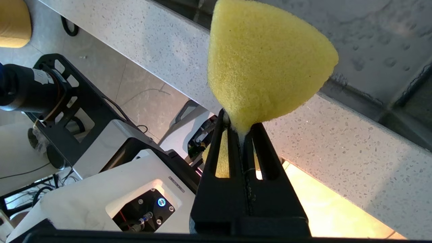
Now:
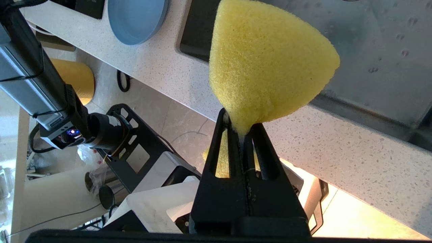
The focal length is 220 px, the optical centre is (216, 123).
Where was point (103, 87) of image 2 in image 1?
[43, 27]
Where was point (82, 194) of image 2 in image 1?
[27, 152]
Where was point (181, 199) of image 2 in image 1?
[131, 185]
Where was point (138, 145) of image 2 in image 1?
[80, 109]
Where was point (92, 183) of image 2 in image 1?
[37, 141]
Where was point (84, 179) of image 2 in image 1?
[27, 135]
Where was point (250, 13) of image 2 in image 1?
moved
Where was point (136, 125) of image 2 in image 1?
[76, 84]
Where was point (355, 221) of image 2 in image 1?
[307, 183]
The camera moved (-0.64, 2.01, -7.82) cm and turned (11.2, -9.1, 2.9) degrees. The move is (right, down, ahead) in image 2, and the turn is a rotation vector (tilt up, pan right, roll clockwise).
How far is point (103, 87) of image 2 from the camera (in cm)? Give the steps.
In image 1: (43, 27)
Lens distortion: small
With the camera's turn undone = (43, 27) rotated by (-11.2, 9.1, -2.9) degrees = (98, 88)
Parallax in x = 98 - 103 = -5 px, too small to triangulate
Estimated depth ≈ 213.6 cm
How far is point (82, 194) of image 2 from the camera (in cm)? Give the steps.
In image 1: (27, 152)
Lens distortion: small
With the camera's turn undone = (27, 152) rotated by (-11.2, 9.1, -2.9) degrees = (76, 200)
Parallax in x = 76 - 82 = -6 px, too small to triangulate
Estimated depth ≈ 169.7 cm
